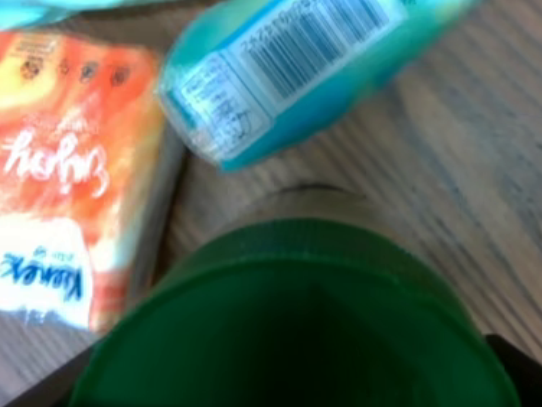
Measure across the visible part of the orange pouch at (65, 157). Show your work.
Actual size ≈ 7.3 cm
Edge pixels: (48, 316), (79, 39)
Size in pixels = sqrt((79 - 48)^2 + (316 - 39)^2) = 279 px
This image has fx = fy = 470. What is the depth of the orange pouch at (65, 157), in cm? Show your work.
Depth = focal length * actual size / size in pixels = 470 * 7.3 / 279 = 12.3 cm
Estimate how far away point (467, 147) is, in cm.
14.0
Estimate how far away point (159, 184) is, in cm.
12.6
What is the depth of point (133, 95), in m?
0.12
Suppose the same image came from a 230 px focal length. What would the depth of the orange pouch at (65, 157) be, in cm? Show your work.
Depth = focal length * actual size / size in pixels = 230 * 7.3 / 279 = 6.0 cm
